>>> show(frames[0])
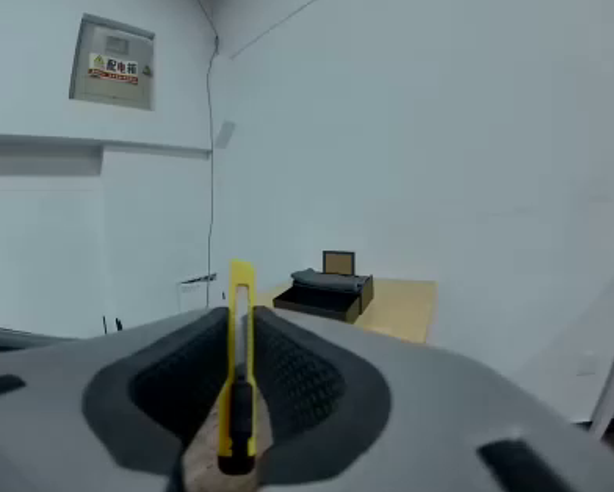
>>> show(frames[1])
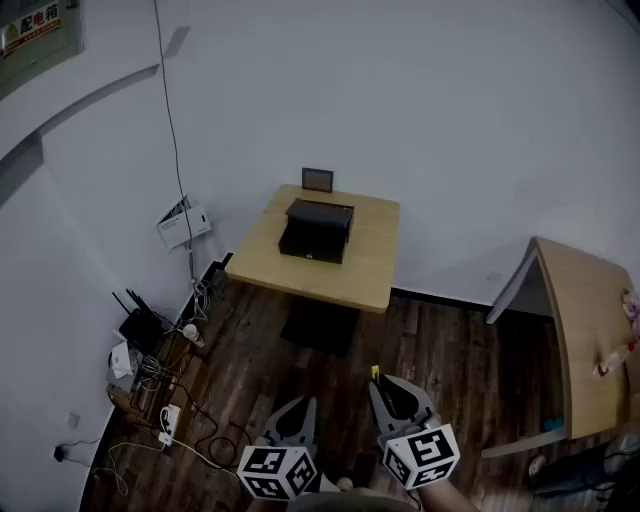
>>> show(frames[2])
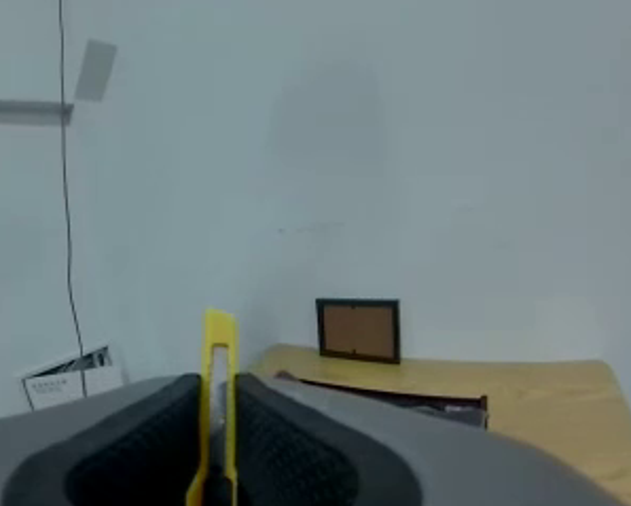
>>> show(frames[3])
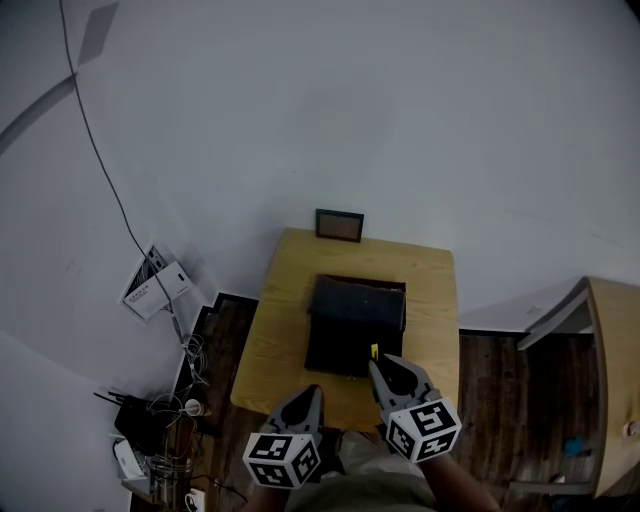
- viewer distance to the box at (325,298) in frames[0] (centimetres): 79.3
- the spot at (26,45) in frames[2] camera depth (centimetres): 55.3
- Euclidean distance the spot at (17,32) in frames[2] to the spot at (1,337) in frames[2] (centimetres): 90.2
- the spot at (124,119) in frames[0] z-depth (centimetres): 81.0
